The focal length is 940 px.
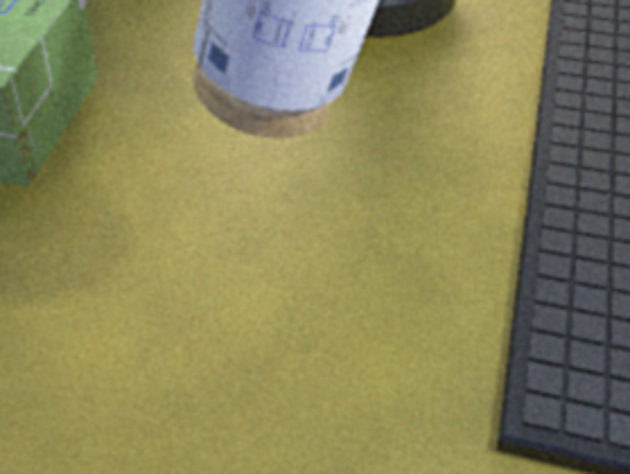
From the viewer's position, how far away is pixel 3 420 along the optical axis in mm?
468

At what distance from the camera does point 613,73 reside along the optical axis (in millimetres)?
653

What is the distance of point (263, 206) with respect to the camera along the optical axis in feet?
1.896

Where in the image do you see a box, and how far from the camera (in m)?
[7, 80], 0.535 m

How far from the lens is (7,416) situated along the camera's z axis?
0.470 meters

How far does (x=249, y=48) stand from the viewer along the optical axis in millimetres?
343

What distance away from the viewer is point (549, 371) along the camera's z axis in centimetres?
47.6

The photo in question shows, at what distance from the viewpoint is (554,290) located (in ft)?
1.681
